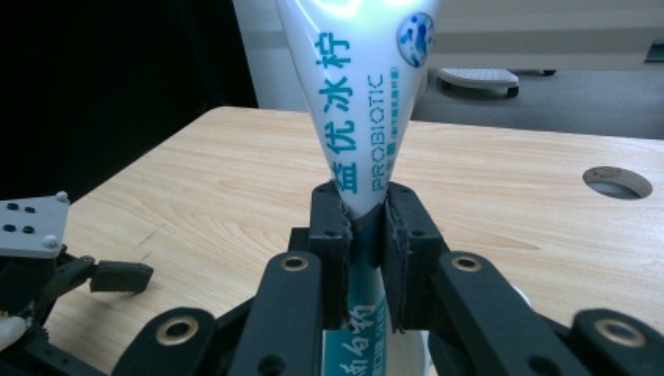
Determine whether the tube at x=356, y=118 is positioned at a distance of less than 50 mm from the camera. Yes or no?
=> no
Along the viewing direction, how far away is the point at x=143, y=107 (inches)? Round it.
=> The camera is 54 in from the point at x=143, y=107.
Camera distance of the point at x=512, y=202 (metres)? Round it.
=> 0.31 m or so.
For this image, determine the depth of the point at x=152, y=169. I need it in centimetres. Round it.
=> 45 cm.
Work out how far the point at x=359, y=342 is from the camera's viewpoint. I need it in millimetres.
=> Estimated at 101 mm.
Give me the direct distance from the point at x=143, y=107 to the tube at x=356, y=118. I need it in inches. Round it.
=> Roughly 61 in.
